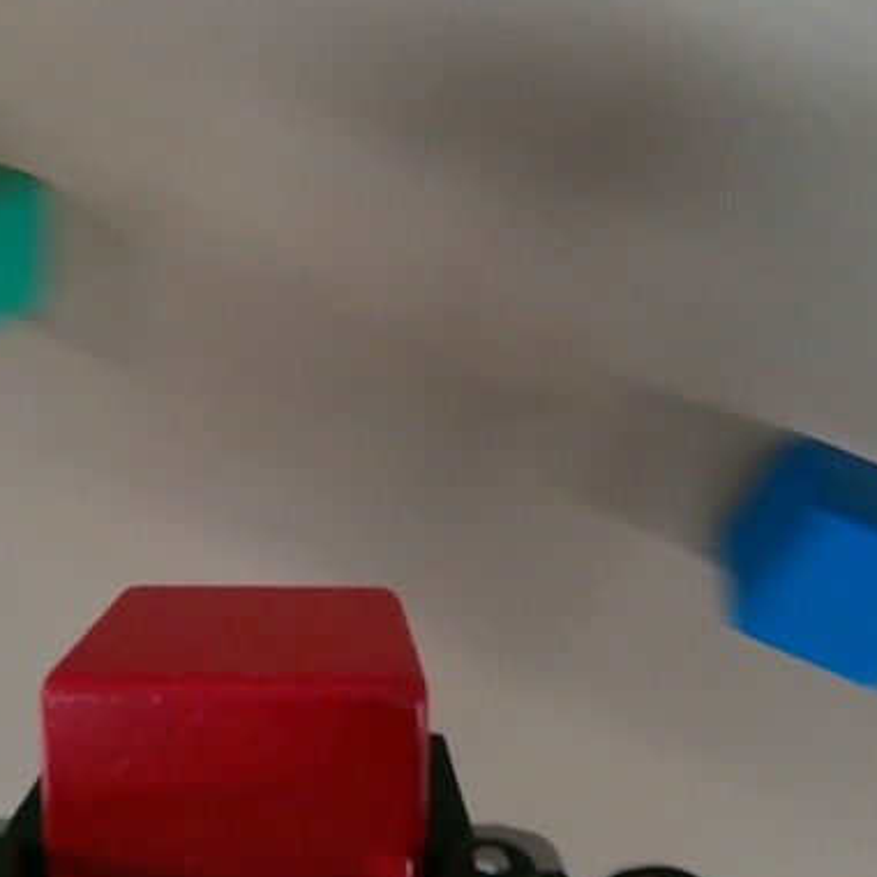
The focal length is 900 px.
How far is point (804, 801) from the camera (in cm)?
35.5
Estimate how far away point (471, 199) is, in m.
0.283
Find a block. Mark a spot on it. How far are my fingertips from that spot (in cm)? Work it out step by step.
Where the fingertips would meet: pixel (261, 779), depth ≈ 16.4 cm
Block: pixel (234, 732), depth ≈ 11.5 cm
Forward = object depth − fingertip depth = 11.5 − 16.4 = -4.9 cm
Right of the fingertips ≈ 0.0 cm
Down from the fingertips ≈ -2.4 cm
Total distance = √(forward² + right² + down²) = √((-4.9)² + 0.0² + (-2.4)²) = 5.5 cm
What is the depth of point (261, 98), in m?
0.287
